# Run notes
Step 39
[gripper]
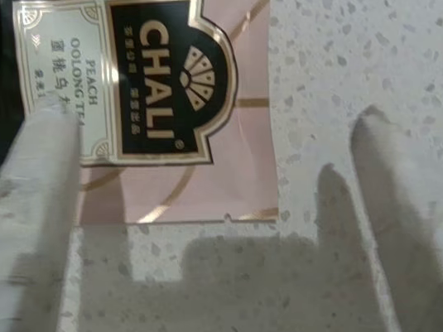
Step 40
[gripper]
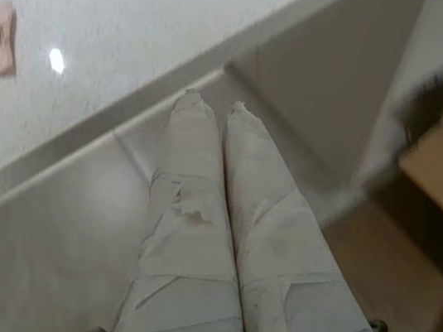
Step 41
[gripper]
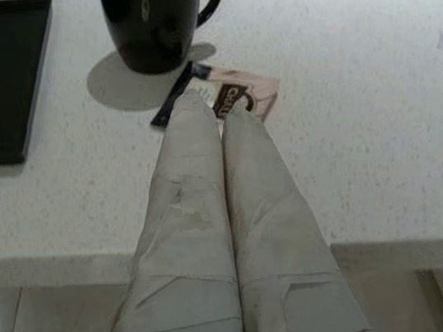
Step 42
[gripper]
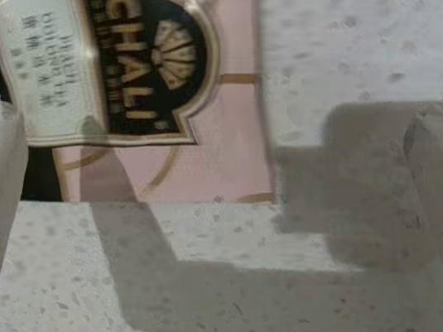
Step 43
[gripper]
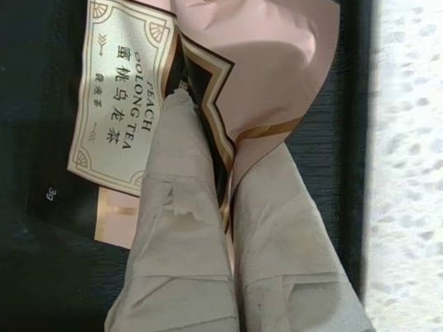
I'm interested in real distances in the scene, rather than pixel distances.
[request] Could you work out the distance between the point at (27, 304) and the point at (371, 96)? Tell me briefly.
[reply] Straight line: 119 millimeters.
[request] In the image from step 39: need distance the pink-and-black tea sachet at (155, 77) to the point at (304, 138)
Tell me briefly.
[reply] approx 50 millimeters
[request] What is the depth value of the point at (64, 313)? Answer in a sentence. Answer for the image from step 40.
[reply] I'd say 1211 millimeters.
